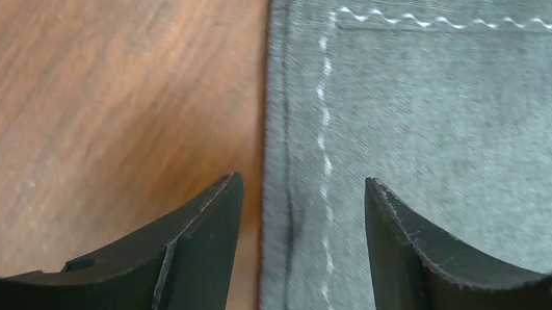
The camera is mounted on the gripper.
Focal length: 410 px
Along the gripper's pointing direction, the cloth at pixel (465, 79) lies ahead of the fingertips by 8.4 cm.
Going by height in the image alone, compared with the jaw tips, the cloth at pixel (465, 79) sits higher.
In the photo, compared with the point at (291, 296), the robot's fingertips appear higher.
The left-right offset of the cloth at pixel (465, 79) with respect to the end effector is 8.6 cm right.
